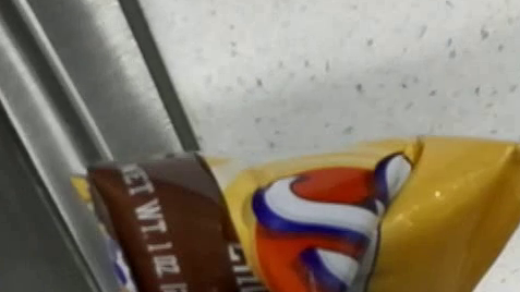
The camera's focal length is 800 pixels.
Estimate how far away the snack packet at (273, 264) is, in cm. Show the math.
True size ~ 7.3 cm
Endpoints: (116, 276), (500, 248)
Size in the image = sqrt((500 - 116)**2 + (276 - 248)**2) = 385 px
Distance from the camera = focal length * true size / size in the image = 800 * 7.3 / 385 = 15.2 cm
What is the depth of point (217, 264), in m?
0.153
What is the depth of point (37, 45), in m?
0.234
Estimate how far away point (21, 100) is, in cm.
24.2
